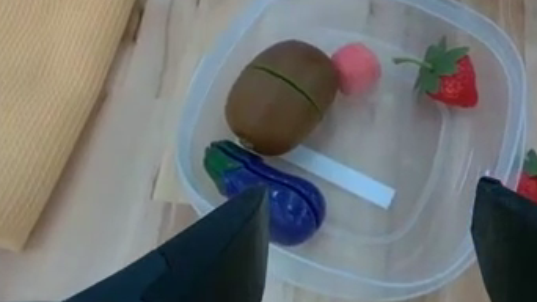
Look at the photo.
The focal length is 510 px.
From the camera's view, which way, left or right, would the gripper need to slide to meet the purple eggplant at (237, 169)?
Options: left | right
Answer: left
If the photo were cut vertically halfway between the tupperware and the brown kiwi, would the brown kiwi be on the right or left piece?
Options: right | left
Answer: left
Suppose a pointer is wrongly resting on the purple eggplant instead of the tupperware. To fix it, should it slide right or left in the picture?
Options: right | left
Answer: right
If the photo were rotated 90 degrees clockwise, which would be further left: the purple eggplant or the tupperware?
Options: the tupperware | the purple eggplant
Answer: the tupperware
